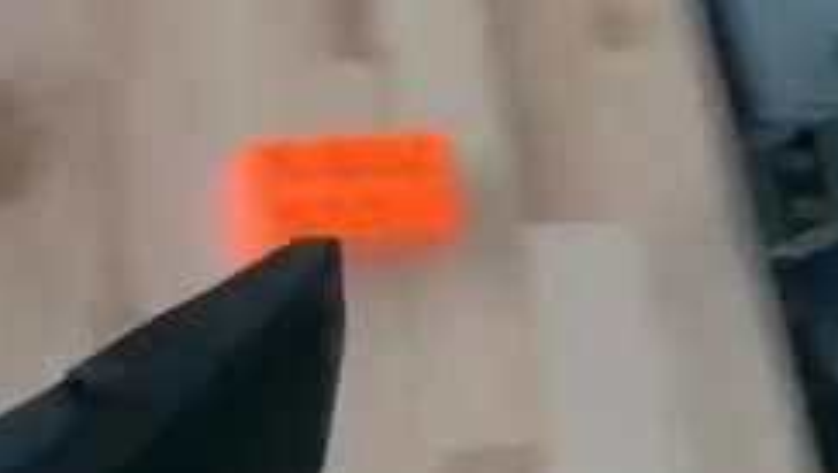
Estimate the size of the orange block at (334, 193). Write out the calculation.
True span ≈ 6.7 cm
Edge pixels: (230, 202), (457, 184)
Apparent span = √((457 - 230)² + (202 - 184)²) = 228 px
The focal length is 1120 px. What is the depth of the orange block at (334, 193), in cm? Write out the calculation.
Distance = focal length × true span / apparent span = 1120 × 6.7 / 228 = 32.9 cm
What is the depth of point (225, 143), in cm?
34.0
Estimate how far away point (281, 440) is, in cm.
8.6
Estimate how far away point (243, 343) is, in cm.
8.0
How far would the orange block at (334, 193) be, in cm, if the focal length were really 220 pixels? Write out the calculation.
Distance = focal length × true span / apparent span = 220 × 6.7 / 228 = 6.5 cm
